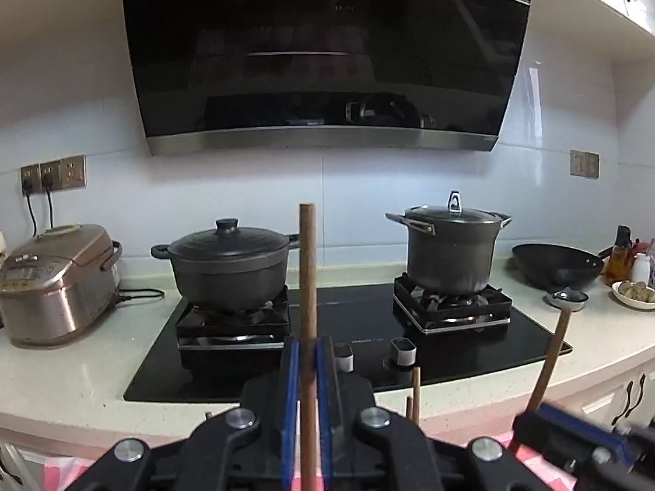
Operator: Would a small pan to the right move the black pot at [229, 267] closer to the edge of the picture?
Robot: yes
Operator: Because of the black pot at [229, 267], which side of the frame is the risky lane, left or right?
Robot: left
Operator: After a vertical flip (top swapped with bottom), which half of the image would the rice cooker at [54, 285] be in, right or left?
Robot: left
